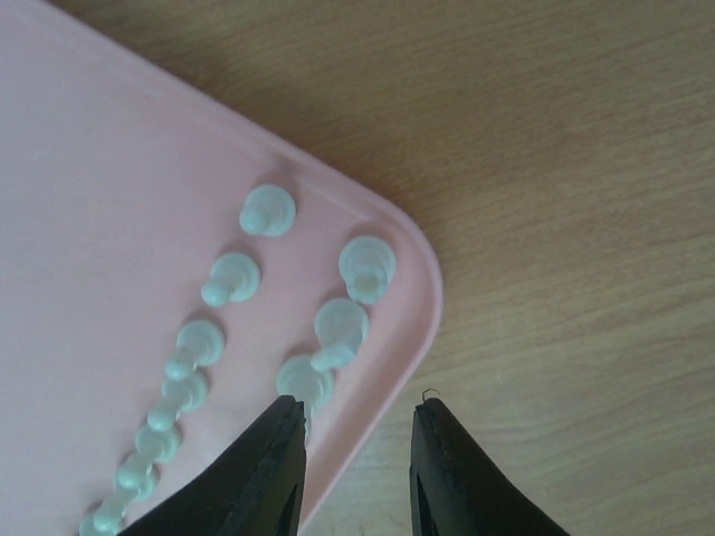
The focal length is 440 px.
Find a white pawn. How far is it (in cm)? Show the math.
Location: (269, 207)
Opposite edges: (241, 210), (295, 210)
Apparent size = 295 - 241 = 54 px
True size ≈ 1.6 cm
Depth = focal length * true size / apparent size = 440 * 1.6 / 54 = 13.0 cm
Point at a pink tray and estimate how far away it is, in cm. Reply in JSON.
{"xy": [130, 172], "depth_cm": 13.7}
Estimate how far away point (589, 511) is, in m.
0.162
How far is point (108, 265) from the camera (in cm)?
14.4
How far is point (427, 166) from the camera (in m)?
0.135
